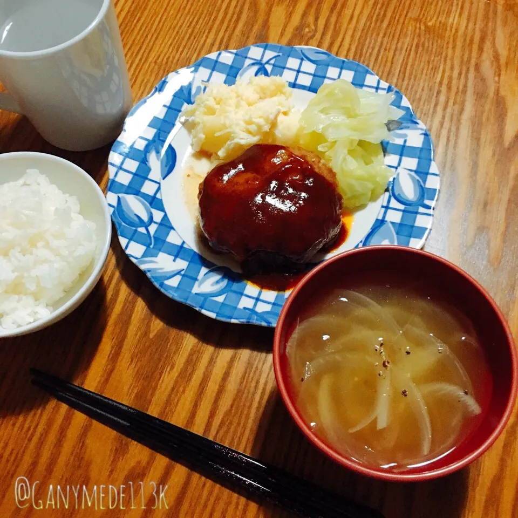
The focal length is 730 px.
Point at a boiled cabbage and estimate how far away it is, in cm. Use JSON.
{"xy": [350, 137], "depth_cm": 46.9}
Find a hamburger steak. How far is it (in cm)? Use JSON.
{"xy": [270, 206], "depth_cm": 43.6}
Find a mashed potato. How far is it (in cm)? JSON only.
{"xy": [242, 116], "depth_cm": 47.4}
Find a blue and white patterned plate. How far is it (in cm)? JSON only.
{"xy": [171, 149], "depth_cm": 48.3}
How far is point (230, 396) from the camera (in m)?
0.42
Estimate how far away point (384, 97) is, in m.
0.48
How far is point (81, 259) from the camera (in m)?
0.42
